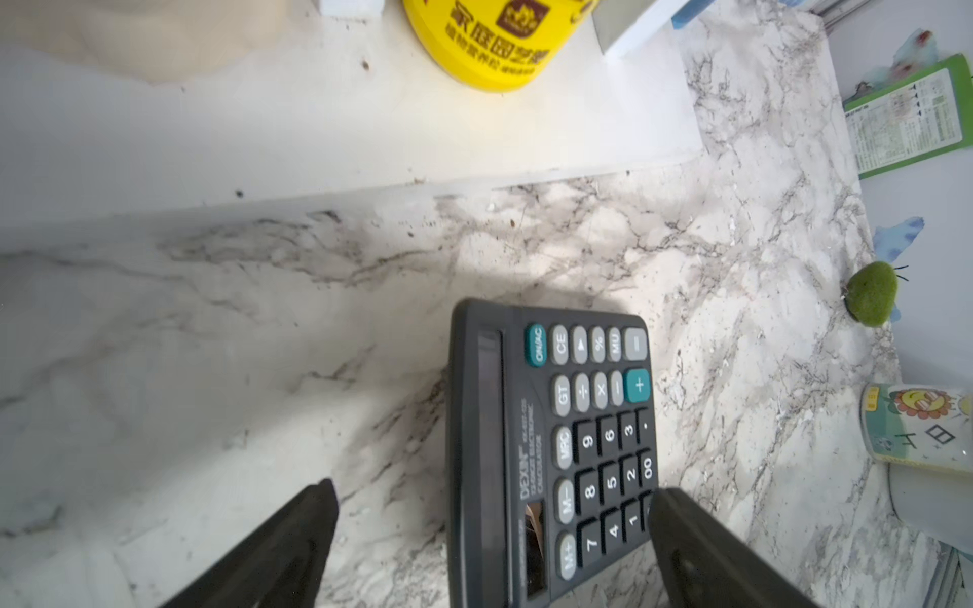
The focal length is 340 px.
[request] left or right of the jaws: the calculator at pixel (552, 465)
[reply] right
[request] How far does the hand need to go straight ahead to be even with the calculator at pixel (552, 465)? No need to be exact.
[reply] 3 centimeters
